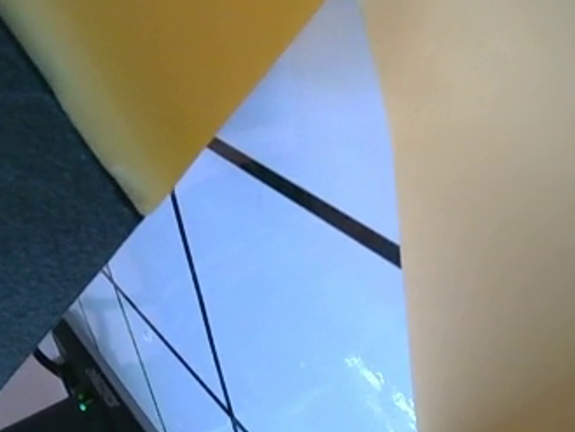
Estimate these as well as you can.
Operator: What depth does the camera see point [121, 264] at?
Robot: Roughly 10.4 inches
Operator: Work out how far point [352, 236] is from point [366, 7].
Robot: Roughly 1.4 inches
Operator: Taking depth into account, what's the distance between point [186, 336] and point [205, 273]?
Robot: Roughly 2.1 inches
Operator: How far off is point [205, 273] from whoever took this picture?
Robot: Roughly 7.1 inches
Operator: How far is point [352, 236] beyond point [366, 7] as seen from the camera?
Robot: Roughly 0.9 inches
